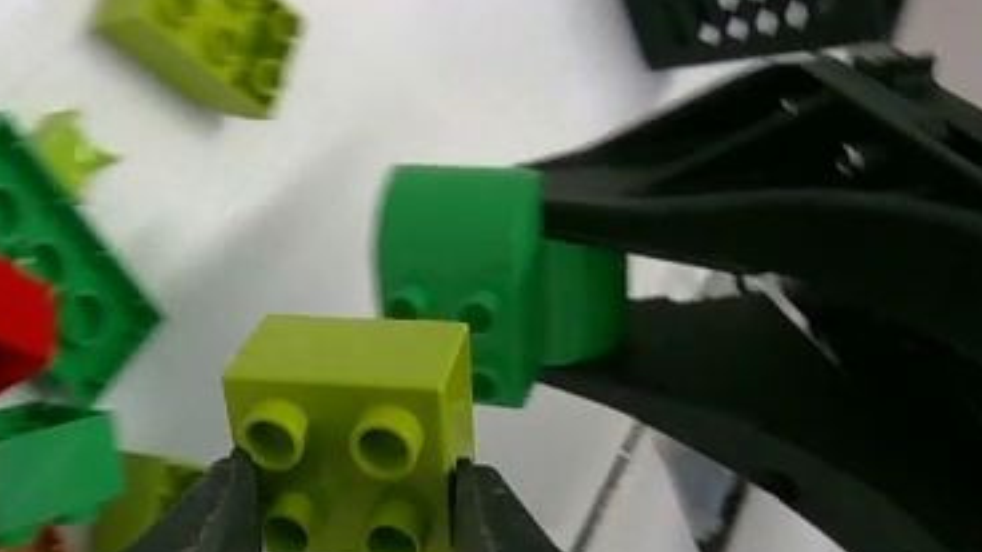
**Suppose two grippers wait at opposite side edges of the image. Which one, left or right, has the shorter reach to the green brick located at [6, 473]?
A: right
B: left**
B: left

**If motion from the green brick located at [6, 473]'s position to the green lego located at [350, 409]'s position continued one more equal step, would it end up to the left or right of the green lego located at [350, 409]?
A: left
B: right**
B: right

